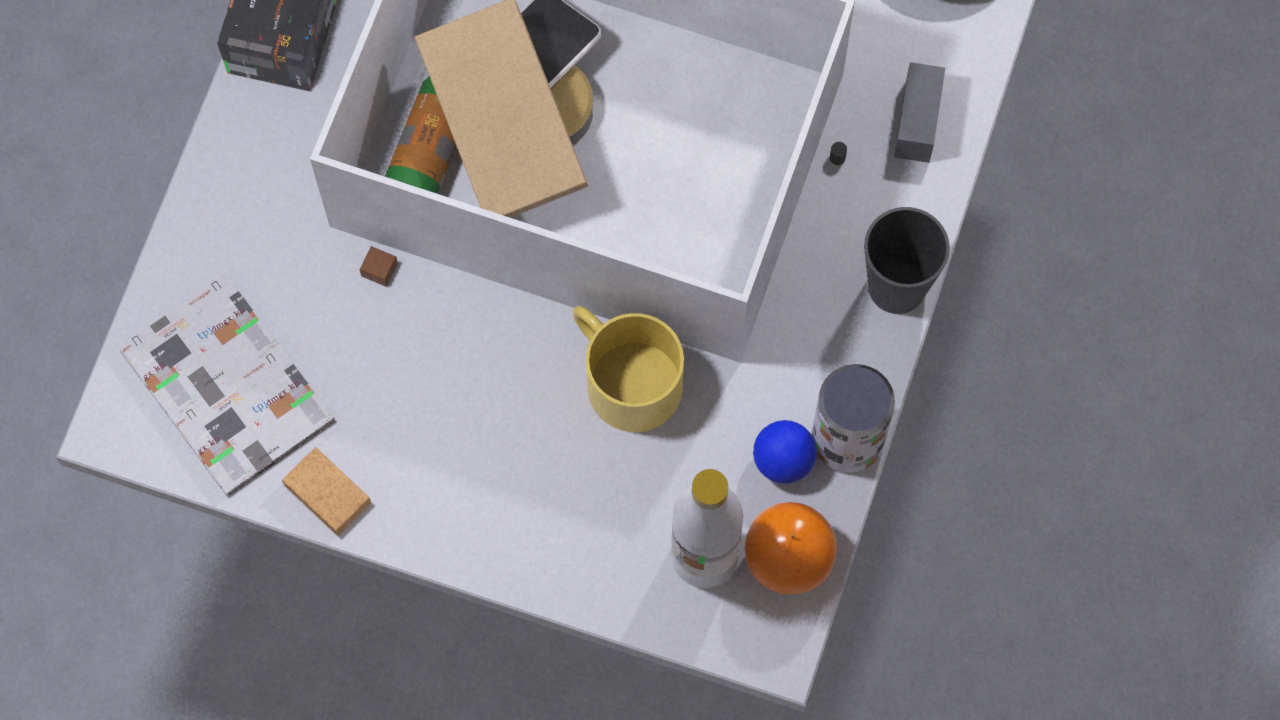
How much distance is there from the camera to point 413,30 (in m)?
2.789

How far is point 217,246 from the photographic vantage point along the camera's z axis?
2734mm

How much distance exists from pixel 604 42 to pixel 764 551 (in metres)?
0.532

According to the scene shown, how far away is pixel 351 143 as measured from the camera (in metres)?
2.689

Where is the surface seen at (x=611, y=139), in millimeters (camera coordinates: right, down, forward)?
(-26, -205, 2763)

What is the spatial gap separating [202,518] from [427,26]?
0.885 metres

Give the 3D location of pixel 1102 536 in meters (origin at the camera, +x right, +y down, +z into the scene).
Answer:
(0.537, 0.205, 3.452)

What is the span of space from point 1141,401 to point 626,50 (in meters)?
0.993

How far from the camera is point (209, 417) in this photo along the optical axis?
2.672 metres

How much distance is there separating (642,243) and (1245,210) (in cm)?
111.5

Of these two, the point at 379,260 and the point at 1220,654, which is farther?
the point at 1220,654

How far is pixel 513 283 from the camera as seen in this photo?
270.9cm

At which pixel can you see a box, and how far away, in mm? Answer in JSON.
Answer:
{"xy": [326, 491], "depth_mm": 2642}

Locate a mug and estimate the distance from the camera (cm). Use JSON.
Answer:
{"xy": [632, 369], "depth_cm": 269.3}

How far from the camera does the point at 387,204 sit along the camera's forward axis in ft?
8.601

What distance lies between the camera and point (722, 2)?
2.711 meters

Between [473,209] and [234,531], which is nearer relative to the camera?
[473,209]

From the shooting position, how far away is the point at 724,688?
3398mm
